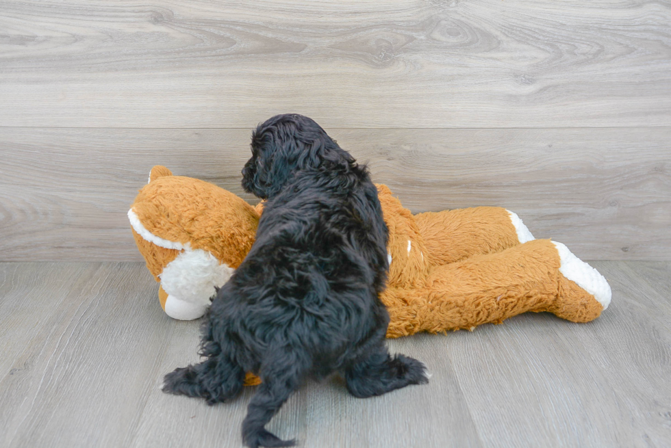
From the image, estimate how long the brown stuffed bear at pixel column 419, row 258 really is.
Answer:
about 680 millimetres
